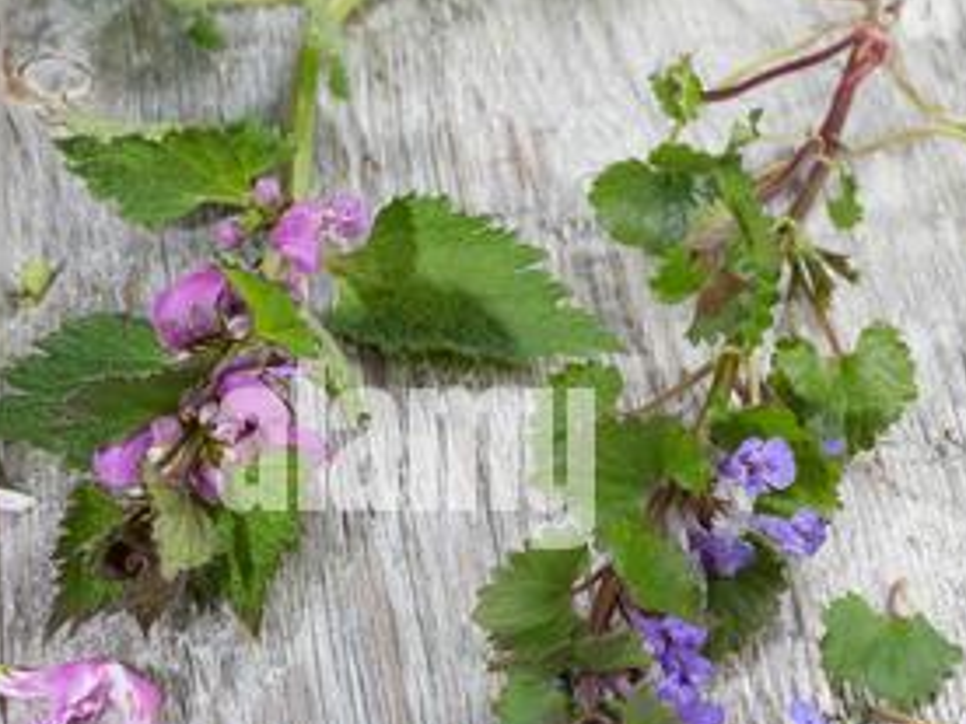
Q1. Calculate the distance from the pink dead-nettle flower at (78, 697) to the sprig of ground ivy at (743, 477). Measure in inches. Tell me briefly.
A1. roughly 3.7 in

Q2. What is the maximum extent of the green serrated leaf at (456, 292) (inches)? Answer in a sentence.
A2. It measures roughly 1.7 in.

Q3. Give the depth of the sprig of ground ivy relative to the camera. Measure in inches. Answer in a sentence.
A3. The camera is 15.7 in from the sprig of ground ivy.

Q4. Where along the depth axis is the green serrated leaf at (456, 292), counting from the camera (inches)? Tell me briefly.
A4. Roughly 17.0 in.

